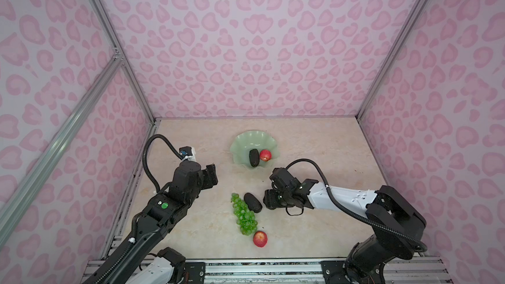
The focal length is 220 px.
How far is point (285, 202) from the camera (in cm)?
74.9
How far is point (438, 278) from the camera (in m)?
0.737
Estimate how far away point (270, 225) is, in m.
0.854
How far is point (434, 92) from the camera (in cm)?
79.1
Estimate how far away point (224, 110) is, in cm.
123.0
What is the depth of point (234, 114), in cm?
125.9
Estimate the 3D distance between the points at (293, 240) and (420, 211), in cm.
52.5
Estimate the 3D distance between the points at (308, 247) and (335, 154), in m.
0.473
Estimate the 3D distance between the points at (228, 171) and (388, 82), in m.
0.866
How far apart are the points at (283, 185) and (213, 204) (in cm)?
35.5
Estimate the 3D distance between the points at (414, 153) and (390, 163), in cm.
16.2
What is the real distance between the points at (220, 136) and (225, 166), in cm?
18.0
